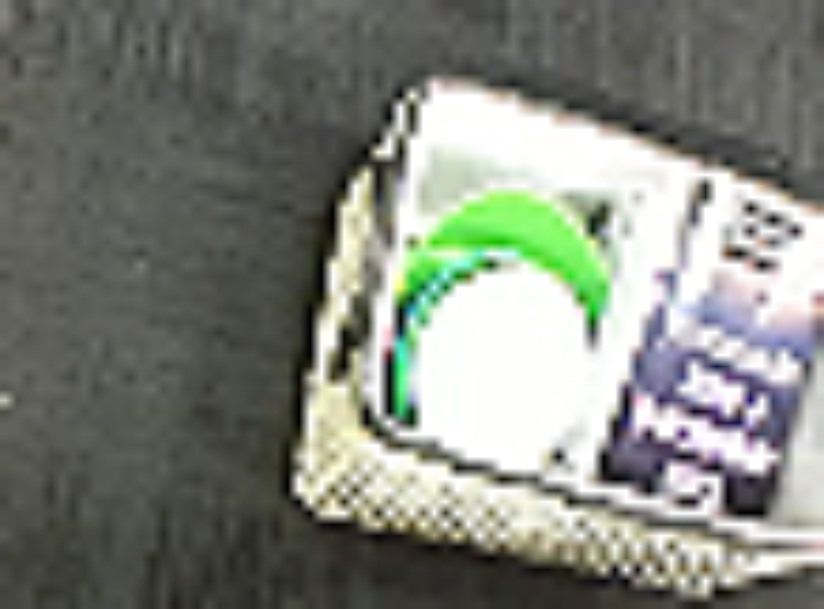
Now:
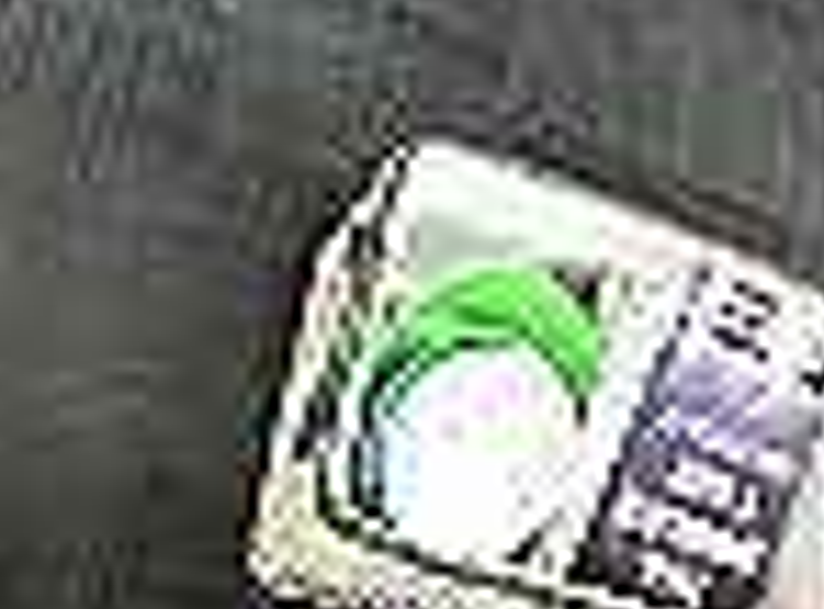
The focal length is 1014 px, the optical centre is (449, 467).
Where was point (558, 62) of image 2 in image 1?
[557, 12]
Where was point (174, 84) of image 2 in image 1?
[198, 50]
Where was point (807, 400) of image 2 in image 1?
[807, 309]
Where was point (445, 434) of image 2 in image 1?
[470, 353]
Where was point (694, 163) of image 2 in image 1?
[694, 103]
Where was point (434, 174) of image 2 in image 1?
[441, 119]
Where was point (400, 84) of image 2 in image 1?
[408, 41]
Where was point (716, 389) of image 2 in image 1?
[720, 299]
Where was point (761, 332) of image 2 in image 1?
[759, 242]
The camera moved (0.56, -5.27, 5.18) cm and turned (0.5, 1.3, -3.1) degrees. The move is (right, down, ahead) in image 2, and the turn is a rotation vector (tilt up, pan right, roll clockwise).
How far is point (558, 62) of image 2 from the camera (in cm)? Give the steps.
Match in image 1: (557, 12)
Lens distortion: small
With the camera's turn undone = (557, 12) rotated by (-0.5, -1.3, 3.1) degrees = (557, 30)
Shift in y = 30 − 62 = -32 px
Pixels from centre = 30 − 467 = -437 px
Depth = (focal length × move down − pixels from centre × move ahead) ÷ shift = (1014 × (-5.27) − (-437) × 5.18) ÷ (-32) = (-5343.78 − (-2263.66)) ÷ (-32) = -3080.12 ÷ (-32) = 96.3 cm
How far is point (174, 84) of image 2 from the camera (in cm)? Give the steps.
Match in image 1: (198, 50)
Lens distortion: small
With the camera's turn undone = (198, 50) rotated by (-0.5, -1.3, 3.1) degrees = (197, 44)
Shift in y = 44 − 84 = -40 px
Pixels from centre = 44 − 467 = -423 px
Depth = (focal length × move down − pixels from centre × move ahead) ÷ shift = (1014 × (-5.27) − (-423) × 5.18) ÷ (-40) = (-5343.78 − (-2191.14)) ÷ (-40) = -3152.64 ÷ (-40) = 78.8 cm
